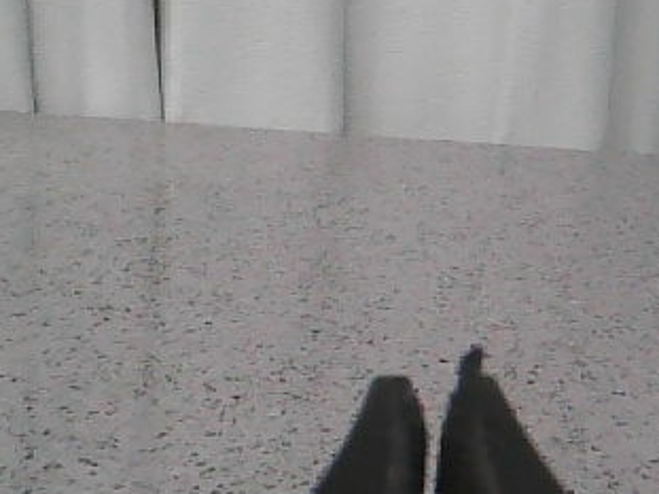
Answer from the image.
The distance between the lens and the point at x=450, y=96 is 0.634 meters.
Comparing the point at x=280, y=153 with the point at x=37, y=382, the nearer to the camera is the point at x=37, y=382.
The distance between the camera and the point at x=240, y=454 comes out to 0.317 meters.
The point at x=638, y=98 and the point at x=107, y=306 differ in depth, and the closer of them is the point at x=107, y=306.
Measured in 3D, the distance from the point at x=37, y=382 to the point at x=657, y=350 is 0.216 meters.
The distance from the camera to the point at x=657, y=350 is 0.382 meters.
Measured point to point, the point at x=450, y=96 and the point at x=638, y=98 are 0.118 meters apart.
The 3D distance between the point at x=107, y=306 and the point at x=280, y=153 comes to 0.202 meters.
